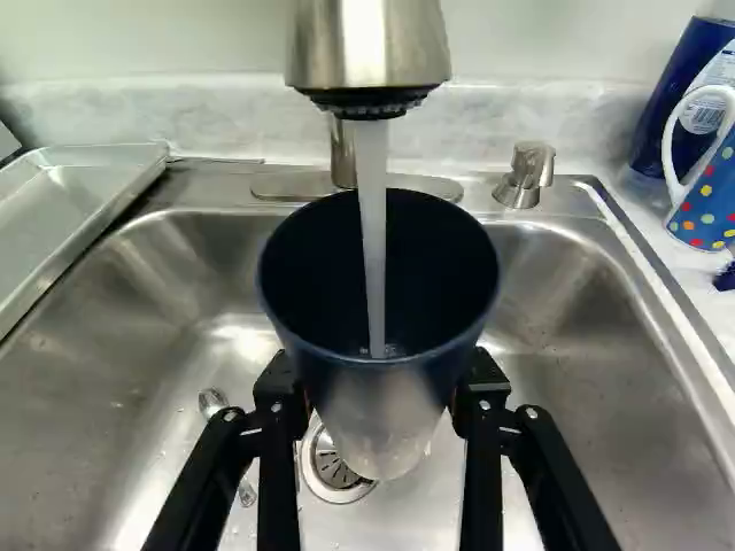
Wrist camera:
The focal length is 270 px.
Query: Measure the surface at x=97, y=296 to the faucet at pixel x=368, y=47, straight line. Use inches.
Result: Somewhere around 13.6 in.
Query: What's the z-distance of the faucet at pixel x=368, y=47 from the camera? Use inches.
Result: I'd estimate 2.8 in.
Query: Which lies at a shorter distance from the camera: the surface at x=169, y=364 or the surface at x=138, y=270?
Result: It's the surface at x=138, y=270.
